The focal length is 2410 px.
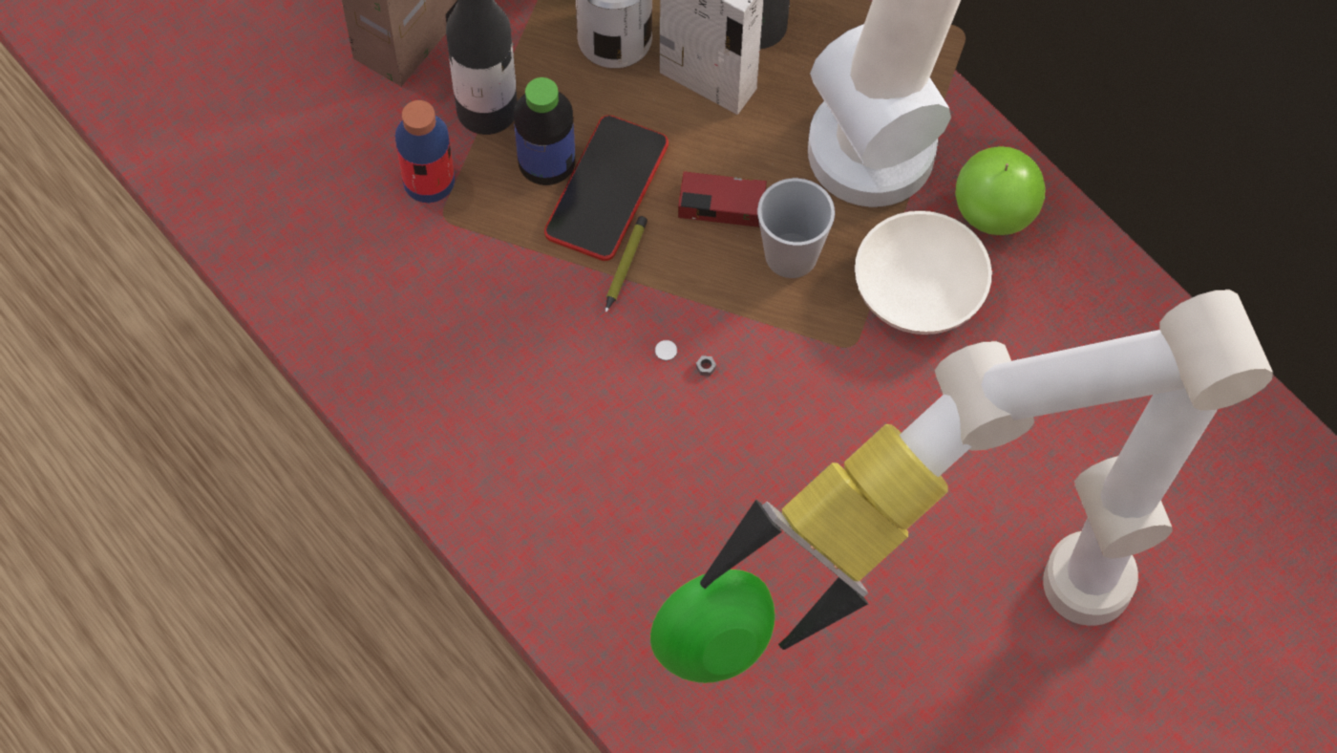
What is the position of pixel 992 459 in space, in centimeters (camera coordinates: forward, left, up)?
(219.6, -29.5, -7.5)

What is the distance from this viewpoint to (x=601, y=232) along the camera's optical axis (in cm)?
228.6

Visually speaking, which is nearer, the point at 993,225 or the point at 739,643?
the point at 739,643

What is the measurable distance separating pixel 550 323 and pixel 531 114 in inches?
7.68

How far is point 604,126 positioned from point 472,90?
14.2 cm

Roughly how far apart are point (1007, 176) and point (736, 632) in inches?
22.13

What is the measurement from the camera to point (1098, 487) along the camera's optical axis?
1964mm

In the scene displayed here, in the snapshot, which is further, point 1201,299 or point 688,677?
point 688,677

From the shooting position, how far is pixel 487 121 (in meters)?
2.321

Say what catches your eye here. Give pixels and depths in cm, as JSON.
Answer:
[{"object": "box", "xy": [720, 199], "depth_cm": 228.5}, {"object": "cup", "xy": [795, 225], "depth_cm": 228.2}]

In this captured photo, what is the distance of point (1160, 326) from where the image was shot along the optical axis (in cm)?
174.6

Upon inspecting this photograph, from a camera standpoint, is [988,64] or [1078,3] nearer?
[1078,3]

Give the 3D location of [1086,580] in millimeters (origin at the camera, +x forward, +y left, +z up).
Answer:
(2080, -361, -176)

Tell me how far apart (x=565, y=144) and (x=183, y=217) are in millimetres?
373

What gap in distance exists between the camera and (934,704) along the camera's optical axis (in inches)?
82.42

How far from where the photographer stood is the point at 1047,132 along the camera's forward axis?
2.969m

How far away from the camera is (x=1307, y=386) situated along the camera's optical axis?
111.42 inches

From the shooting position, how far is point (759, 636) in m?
1.942
